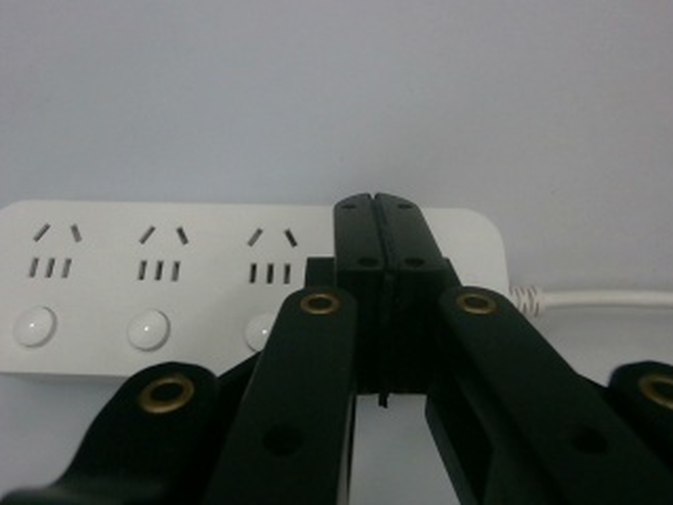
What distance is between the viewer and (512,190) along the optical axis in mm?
217

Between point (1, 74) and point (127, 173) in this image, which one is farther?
point (1, 74)

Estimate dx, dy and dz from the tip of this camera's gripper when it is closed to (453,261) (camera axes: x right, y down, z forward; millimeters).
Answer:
(38, 8, 64)

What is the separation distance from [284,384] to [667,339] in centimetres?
19.8

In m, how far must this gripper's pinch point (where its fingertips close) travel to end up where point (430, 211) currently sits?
0.079

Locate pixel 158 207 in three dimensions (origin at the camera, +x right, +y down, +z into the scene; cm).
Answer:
(-7.0, -1.8, 18.1)

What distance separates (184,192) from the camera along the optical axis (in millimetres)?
220

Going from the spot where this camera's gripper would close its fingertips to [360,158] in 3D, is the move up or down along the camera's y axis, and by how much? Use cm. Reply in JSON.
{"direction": "up", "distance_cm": 4.1}

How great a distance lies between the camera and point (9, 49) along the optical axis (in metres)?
0.255

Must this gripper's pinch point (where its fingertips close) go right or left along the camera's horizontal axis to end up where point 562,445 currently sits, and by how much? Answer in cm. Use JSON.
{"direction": "right", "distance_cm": 2.0}

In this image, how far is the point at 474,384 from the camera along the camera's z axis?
6.6cm

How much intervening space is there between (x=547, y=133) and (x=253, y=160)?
14.8 centimetres

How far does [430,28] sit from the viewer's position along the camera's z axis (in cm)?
25.4

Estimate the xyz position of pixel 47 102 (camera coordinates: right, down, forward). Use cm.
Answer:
(-15.3, -8.0, 24.1)

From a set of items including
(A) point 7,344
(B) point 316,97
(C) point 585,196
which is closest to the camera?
(A) point 7,344

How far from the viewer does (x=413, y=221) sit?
0.114 meters

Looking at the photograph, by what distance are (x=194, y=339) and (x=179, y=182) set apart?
9.1cm

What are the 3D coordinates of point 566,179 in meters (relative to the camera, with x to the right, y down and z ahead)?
(0.111, -0.035, 0.218)

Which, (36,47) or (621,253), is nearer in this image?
(621,253)

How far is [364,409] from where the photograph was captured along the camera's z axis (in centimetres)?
18.4

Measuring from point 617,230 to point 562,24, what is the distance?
126 millimetres

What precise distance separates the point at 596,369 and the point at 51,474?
0.730 ft

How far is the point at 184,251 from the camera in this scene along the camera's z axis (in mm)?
175

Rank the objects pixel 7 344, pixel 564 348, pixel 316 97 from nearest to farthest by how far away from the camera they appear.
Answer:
pixel 7 344 → pixel 564 348 → pixel 316 97

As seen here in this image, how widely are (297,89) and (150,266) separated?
0.124 meters

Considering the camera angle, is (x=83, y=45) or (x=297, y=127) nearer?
(x=297, y=127)

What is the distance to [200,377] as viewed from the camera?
0.064 metres
